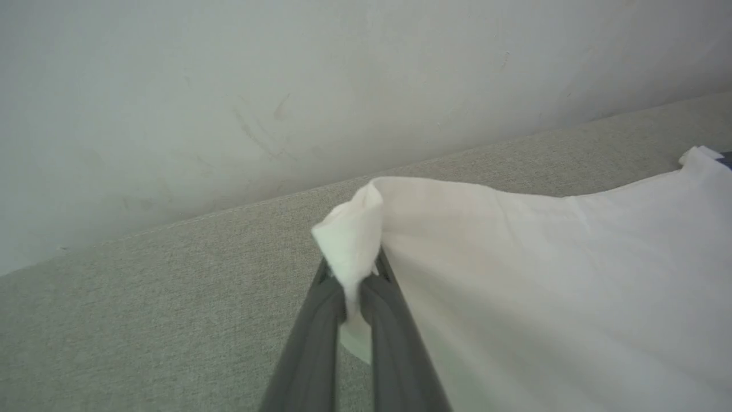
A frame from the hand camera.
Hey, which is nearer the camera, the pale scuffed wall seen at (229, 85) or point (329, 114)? the pale scuffed wall seen at (229, 85)
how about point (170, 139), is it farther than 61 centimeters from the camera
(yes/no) no
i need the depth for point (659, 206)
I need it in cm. 18.9 centimeters
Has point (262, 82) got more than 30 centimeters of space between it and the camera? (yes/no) no
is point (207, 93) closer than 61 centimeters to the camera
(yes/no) yes
